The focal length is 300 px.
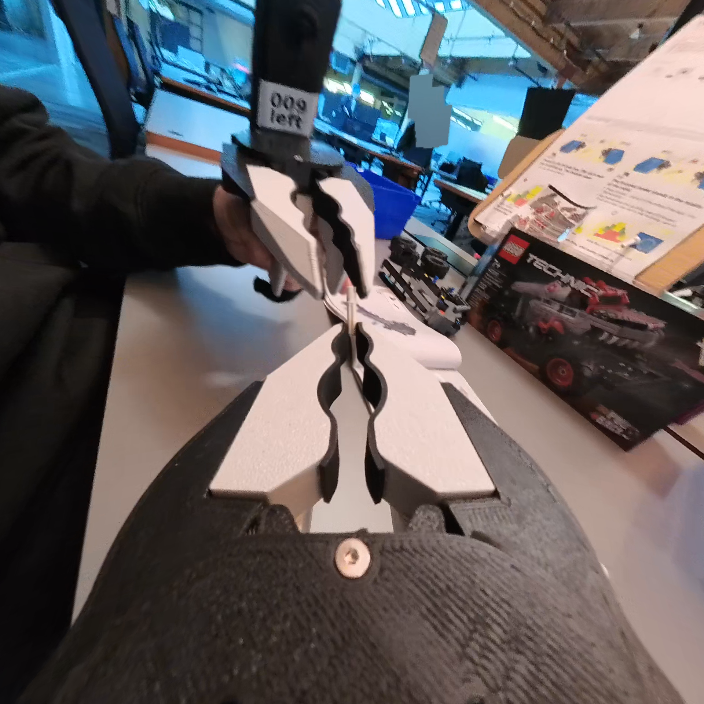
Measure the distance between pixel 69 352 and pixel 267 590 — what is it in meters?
0.268

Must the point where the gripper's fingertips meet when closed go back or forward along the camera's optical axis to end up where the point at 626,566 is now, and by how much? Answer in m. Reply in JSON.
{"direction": "forward", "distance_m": 0.055}

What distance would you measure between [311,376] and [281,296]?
0.189 metres

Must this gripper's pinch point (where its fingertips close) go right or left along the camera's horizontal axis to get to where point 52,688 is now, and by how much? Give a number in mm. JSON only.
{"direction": "left", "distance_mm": 40}

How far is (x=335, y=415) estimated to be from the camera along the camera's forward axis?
23.2cm

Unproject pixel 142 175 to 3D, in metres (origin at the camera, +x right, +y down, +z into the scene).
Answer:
(-0.187, -0.157, 0.263)

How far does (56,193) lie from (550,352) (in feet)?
1.718

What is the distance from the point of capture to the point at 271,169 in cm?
18.3

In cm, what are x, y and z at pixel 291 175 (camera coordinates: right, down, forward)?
(-3.9, -11.4, 19.1)

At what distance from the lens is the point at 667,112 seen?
43.5cm

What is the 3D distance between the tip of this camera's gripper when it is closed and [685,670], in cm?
27.2

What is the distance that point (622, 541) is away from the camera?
8.81 inches

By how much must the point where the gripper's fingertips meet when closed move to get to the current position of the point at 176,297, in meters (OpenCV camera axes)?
(-0.168, -0.037, 0.130)

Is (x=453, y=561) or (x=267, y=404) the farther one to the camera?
(x=267, y=404)

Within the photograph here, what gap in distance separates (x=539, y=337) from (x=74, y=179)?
503 millimetres

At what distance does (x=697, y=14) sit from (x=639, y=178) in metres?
0.562

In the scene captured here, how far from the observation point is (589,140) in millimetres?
491

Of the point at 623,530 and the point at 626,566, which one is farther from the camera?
the point at 623,530

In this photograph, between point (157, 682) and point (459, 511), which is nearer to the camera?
point (157, 682)

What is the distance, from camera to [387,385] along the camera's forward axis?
0.305ft

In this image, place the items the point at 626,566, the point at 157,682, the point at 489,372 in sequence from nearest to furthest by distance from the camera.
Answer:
the point at 157,682 → the point at 626,566 → the point at 489,372

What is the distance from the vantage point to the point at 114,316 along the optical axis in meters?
0.261

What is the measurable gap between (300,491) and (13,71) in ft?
18.922

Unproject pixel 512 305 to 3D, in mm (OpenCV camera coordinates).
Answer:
(215, -63, 397)

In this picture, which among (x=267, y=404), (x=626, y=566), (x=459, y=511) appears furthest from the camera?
(x=626, y=566)

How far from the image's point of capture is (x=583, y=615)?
47 mm

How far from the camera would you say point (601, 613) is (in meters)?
0.047
